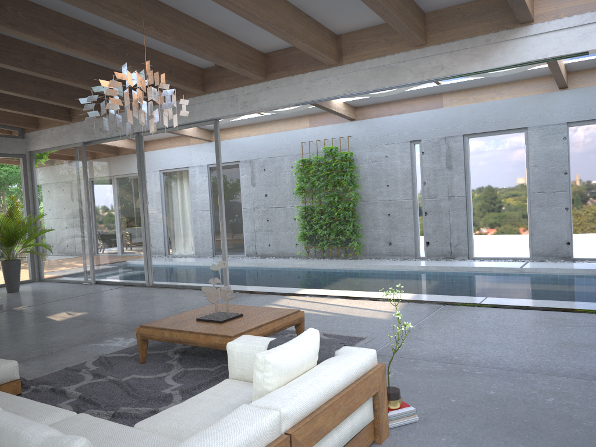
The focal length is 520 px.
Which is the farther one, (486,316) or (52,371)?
(486,316)

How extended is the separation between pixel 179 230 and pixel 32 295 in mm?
2830

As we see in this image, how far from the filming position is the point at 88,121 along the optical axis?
3.95 meters

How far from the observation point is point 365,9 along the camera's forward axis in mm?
6022

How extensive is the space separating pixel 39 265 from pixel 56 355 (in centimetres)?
668

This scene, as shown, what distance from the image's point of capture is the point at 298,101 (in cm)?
717

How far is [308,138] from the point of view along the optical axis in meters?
12.1

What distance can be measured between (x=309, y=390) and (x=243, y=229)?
1111 cm

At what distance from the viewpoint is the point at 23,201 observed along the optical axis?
10.8m

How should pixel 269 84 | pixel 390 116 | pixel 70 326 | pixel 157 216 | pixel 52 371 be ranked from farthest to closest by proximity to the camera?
pixel 390 116 → pixel 157 216 → pixel 269 84 → pixel 70 326 → pixel 52 371

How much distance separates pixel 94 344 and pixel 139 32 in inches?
133

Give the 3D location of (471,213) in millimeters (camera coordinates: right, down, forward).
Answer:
(3431, -190, 10227)

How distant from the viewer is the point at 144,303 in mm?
7585

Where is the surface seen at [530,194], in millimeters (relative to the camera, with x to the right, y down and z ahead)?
(4323, -536, 9597)

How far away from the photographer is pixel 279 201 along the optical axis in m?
12.6

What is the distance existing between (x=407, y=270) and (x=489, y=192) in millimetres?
2259

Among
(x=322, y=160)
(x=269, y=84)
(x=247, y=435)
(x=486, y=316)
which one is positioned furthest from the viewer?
(x=322, y=160)

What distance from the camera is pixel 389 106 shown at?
36.3 feet

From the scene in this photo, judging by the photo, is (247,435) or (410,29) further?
(410,29)

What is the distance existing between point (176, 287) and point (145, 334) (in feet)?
14.6

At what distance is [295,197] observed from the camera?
12.1 m

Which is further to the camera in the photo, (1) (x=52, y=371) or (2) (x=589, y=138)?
(2) (x=589, y=138)

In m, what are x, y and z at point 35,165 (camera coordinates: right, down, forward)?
(-5.48, -1.22, 10.76)
